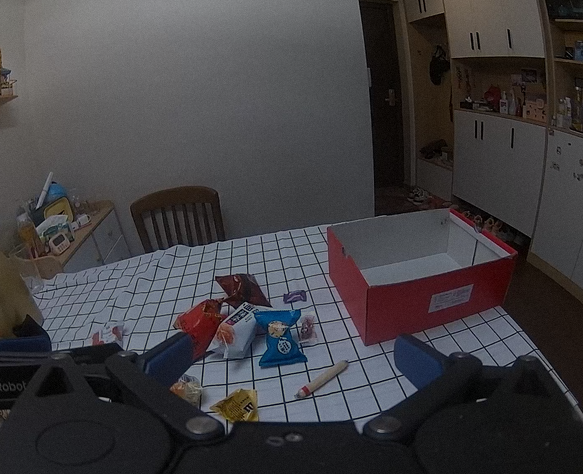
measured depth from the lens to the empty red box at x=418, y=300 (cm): 39
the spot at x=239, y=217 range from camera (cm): 141
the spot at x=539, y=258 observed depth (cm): 156
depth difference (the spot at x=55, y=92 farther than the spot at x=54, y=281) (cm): 29
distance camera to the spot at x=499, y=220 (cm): 197
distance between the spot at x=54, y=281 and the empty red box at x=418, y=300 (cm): 90
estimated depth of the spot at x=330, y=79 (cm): 124
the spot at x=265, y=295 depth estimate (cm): 53
